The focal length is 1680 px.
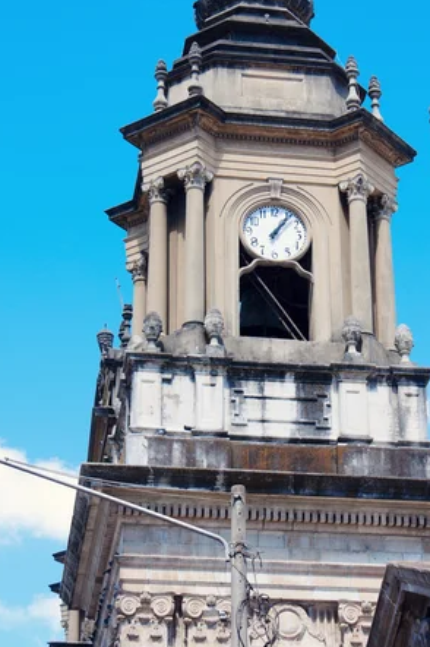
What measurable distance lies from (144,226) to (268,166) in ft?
14.4

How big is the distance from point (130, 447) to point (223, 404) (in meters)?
1.98

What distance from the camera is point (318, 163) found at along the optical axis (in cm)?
3520

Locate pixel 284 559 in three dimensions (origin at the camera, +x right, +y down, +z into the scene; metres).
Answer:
(1.25, 4.24, 30.14)

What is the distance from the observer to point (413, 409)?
32.1m

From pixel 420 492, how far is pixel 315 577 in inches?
97.1

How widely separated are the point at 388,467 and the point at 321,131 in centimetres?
786

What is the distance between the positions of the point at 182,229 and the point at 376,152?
178 inches

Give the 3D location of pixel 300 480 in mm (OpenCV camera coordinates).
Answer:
(1537, 2824, 30161)

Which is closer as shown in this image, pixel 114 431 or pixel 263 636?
pixel 263 636

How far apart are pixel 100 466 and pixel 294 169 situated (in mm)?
8767

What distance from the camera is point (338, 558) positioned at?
3035cm

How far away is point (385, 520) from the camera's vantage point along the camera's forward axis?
30560 millimetres

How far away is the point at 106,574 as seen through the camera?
32.1 m

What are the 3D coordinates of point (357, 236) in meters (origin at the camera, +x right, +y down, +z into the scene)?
(2.90, -1.77, 34.10)

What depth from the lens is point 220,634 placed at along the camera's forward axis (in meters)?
29.4

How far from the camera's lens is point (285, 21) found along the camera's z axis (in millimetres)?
37837

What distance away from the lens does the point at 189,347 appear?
106 ft

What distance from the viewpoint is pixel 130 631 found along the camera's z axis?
2920 centimetres
